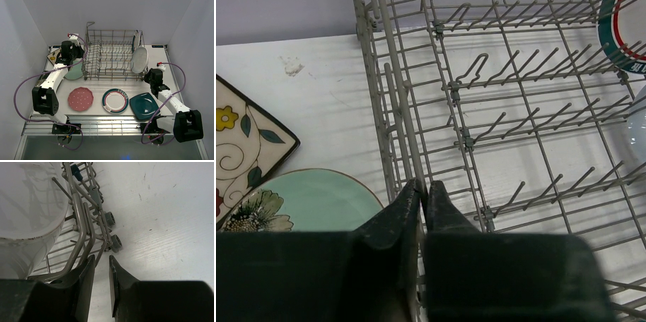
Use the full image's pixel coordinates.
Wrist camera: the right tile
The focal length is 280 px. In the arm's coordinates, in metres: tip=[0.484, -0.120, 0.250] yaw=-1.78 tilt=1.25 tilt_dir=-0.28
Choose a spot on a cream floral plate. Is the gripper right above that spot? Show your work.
Cream floral plate: at (240, 145)
Going straight down, the gripper lands at: (399, 230)
Error right in the picture ≈ -0.211 m
Error up in the picture ≈ 0.099 m
Picture right, in the arm's axes = (cos(yaw), sin(yaw)) = (cos(-1.78), sin(-1.78)) = (-0.208, -0.978)
Picture up, in the arm's axes = (-sin(yaw), cos(yaw)) = (0.978, -0.208)
Move = error right × picture right + error up × picture up = -0.211 × (-0.208, -0.978) + 0.099 × (0.978, -0.208) = (0.141, 0.186) m
New position = tip + move = (0.484, -0.120) + (0.141, 0.186) = (0.625, 0.066) m
Length of the move = √(0.141² + 0.186²) = 0.233 m
Lined up (within 0.02 m)? 0.233 ≥ 0.02, so no
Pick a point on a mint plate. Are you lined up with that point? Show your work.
Mint plate: at (300, 199)
Going straight down, the gripper lands at: (399, 230)
Error right in the picture ≈ -0.128 m
Error up in the picture ≈ 0.033 m
Picture right, in the arm's axes = (cos(yaw), sin(yaw)) = (cos(-1.78), sin(-1.78)) = (-0.208, -0.978)
Picture up, in the arm's axes = (-sin(yaw), cos(yaw)) = (0.978, -0.208)
Move = error right × picture right + error up × picture up = -0.128 × (-0.208, -0.978) + 0.033 × (0.978, -0.208) = (0.059, 0.118) m
New position = tip + move = (0.484, -0.120) + (0.059, 0.118) = (0.543, -0.002) m
Length of the move = √(0.059² + 0.118²) = 0.132 m
Lined up (within 0.02 m)? 0.132 ≥ 0.02, so no
